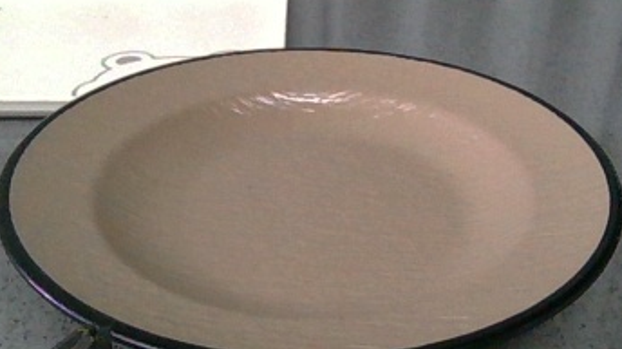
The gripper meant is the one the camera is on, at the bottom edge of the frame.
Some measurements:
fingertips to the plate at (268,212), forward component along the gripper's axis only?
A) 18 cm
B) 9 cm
A

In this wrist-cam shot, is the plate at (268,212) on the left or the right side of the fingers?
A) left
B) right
A

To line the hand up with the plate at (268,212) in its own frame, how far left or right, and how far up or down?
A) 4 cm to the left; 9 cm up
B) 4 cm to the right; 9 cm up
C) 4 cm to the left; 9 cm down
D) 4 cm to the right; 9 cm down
C

